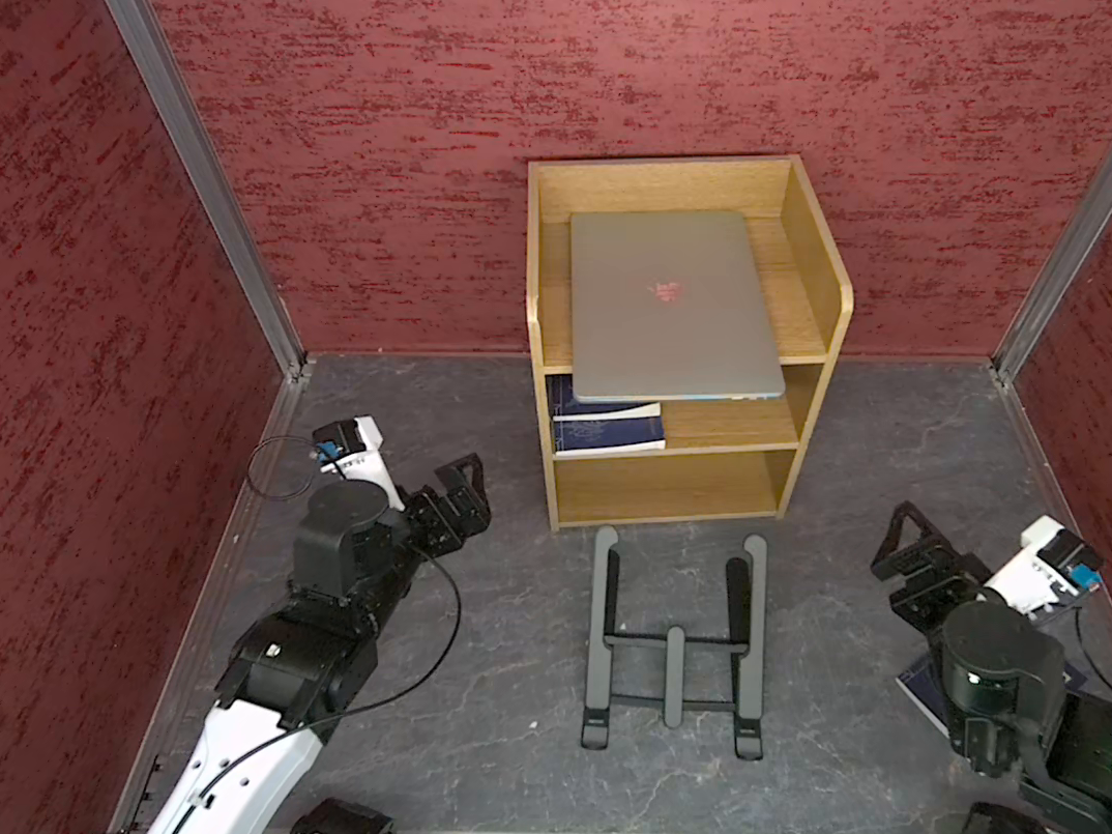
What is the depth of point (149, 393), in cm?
89.9
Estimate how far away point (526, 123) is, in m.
0.95
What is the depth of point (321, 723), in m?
0.51
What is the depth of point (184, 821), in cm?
44.3
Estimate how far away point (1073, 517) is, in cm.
110.6
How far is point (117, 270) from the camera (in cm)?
83.9
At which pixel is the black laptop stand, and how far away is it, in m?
(676, 673), 0.862 m
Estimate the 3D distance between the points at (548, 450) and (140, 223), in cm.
54.5
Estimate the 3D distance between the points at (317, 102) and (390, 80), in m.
0.10
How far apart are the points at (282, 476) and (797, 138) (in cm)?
85.7
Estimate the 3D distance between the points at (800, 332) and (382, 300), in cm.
69.2
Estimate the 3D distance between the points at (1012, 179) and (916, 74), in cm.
22.8
